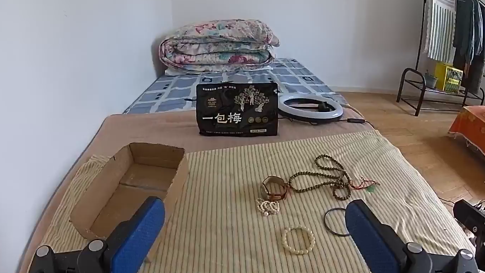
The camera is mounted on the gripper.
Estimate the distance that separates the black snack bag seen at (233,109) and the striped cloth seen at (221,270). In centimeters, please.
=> 43.3 centimeters
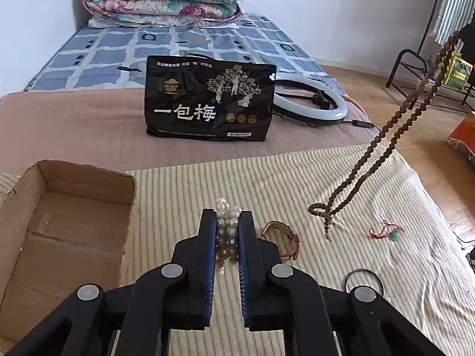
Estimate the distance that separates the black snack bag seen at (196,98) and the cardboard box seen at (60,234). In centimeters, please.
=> 32.0 centimeters
